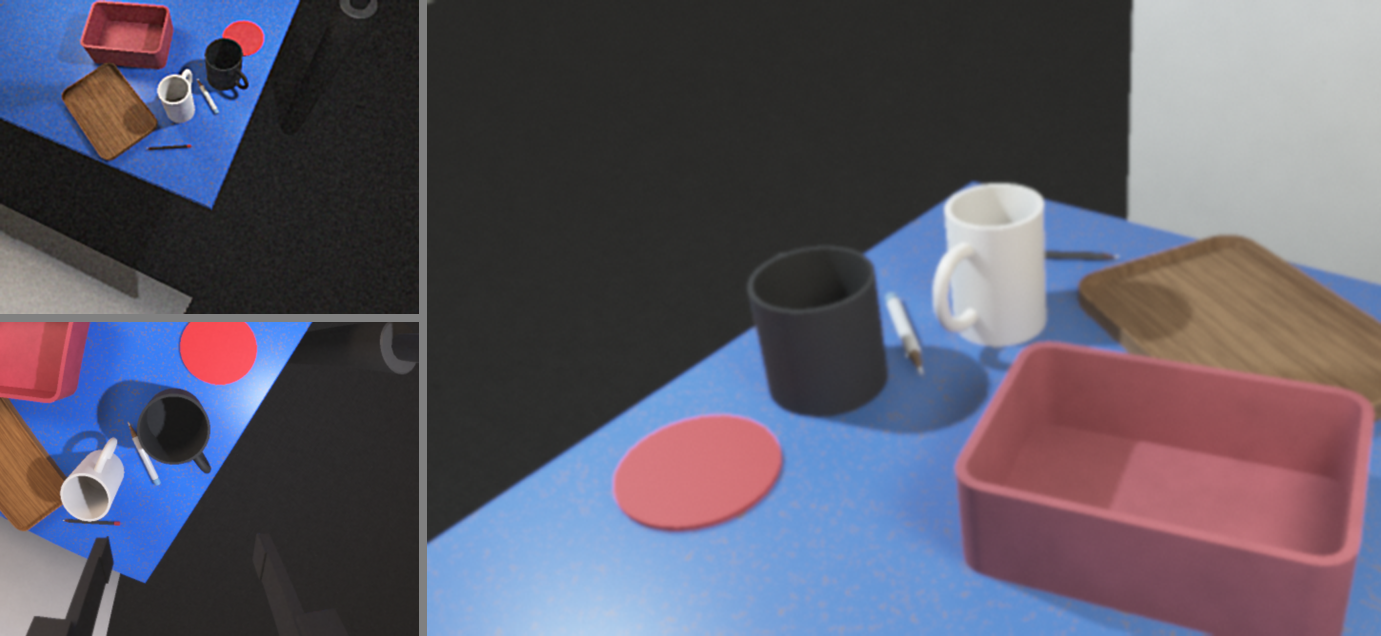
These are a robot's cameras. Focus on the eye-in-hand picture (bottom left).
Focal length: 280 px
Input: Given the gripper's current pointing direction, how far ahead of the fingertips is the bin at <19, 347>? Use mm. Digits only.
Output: 271
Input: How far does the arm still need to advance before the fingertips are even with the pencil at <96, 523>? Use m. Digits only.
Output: 0.265
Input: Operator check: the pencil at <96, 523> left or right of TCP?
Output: left
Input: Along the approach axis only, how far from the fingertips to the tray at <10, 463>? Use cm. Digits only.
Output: 26.9
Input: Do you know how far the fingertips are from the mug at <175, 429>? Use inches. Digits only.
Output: 10.6
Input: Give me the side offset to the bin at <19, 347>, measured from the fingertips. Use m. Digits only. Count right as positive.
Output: -0.231
